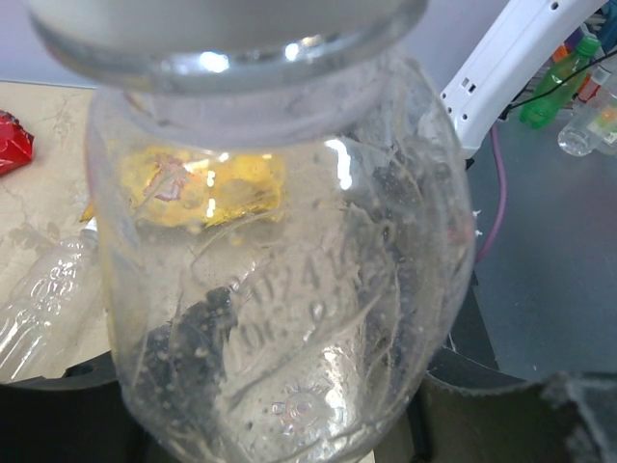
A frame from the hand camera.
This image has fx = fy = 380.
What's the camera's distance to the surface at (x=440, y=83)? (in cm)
69.9 centimetres or so.
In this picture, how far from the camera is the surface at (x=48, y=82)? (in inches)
Approximately 24.9 inches.
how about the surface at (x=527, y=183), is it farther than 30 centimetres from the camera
Yes.
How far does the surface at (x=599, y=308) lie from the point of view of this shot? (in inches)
About 19.8 inches from the camera.
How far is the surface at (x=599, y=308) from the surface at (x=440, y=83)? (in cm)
Roughly 45.6 centimetres in a straight line.
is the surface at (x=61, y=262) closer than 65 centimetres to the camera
Yes.
